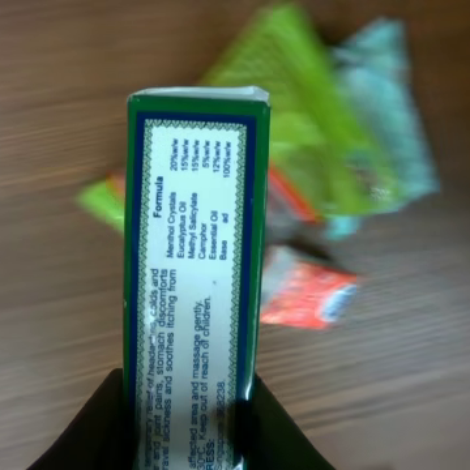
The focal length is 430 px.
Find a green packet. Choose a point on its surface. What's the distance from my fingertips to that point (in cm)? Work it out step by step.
Where the fingertips would meet: pixel (184, 389), depth ≈ 9.5 cm
Green packet: pixel (196, 167), depth ≈ 7.3 cm
Ahead = object depth - fingertip depth = 7.3 - 9.5 = -2.2 cm
Right of the fingertips ≈ 0.2 cm
Down from the fingertips ≈ -4.6 cm
Distance = sqrt(ahead^2 + right^2 + down^2) = sqrt((-2.2)^2 + 0.2^2 + (-4.6)^2) = 5.1 cm
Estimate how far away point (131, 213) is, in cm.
7.4
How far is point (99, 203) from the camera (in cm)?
28.2
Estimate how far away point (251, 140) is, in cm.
7.3
